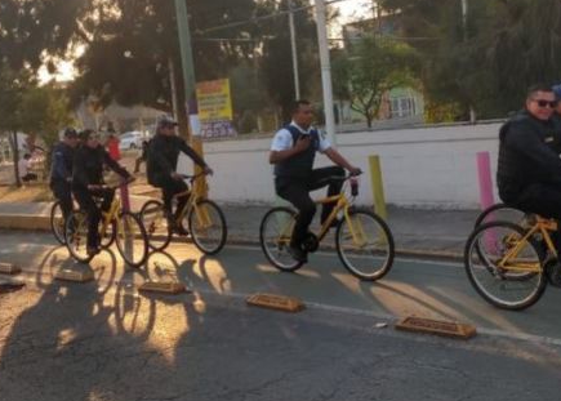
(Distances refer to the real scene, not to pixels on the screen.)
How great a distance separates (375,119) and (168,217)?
24.0 feet

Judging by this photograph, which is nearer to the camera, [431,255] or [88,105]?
[431,255]

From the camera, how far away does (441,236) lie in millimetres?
9701

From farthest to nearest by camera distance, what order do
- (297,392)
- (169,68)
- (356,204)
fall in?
(169,68)
(356,204)
(297,392)

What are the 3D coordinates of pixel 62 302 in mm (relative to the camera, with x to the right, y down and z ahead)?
(-2162, 1008, 7877)

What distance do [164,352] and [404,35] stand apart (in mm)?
8329

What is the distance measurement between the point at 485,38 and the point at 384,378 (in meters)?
6.16

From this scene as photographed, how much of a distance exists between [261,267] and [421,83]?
207 inches

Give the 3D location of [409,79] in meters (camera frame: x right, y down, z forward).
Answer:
(2.66, -2.50, 16.10)

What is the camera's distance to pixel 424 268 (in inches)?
320

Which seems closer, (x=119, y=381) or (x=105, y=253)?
(x=119, y=381)

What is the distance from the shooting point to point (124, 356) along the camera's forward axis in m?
5.76

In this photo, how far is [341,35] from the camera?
14294 millimetres

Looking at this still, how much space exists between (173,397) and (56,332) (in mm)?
2250

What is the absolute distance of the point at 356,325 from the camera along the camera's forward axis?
6.12 meters

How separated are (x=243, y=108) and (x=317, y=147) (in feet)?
33.4

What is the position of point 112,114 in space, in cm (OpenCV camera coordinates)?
(-1607, -829, 7522)

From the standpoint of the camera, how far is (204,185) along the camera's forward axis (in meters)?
12.5

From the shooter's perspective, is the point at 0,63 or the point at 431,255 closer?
the point at 431,255

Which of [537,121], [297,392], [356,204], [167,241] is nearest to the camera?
[297,392]

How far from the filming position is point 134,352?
5830mm

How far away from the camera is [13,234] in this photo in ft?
47.3

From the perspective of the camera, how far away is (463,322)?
5.87 meters
